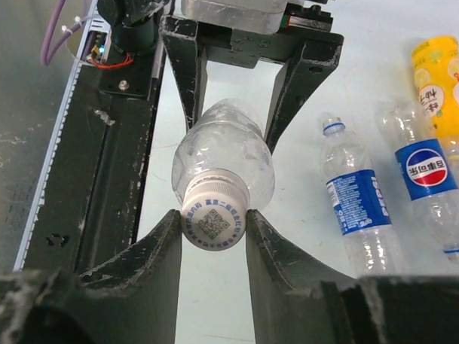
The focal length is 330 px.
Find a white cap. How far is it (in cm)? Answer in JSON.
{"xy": [215, 199], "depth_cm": 13.7}
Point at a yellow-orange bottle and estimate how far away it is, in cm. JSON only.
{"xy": [439, 73], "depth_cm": 49.7}
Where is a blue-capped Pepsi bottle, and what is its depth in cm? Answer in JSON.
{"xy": [439, 207], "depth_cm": 43.7}
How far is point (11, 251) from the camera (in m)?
0.381
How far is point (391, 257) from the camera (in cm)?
39.0
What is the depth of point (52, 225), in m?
0.397
